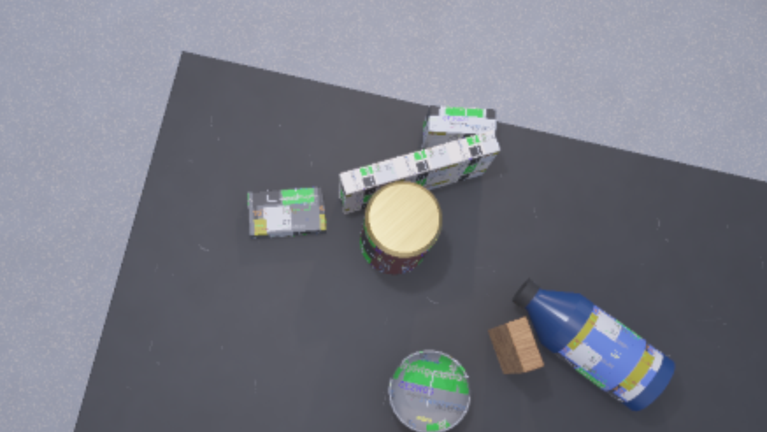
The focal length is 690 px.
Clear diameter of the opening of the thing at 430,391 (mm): 80
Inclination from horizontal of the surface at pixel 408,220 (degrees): 0
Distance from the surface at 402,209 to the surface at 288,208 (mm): 147
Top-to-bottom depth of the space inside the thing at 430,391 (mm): 30
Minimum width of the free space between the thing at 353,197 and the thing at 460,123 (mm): 6
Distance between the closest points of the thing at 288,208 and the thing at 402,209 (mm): 38
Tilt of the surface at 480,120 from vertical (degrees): 90
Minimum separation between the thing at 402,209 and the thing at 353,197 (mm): 8
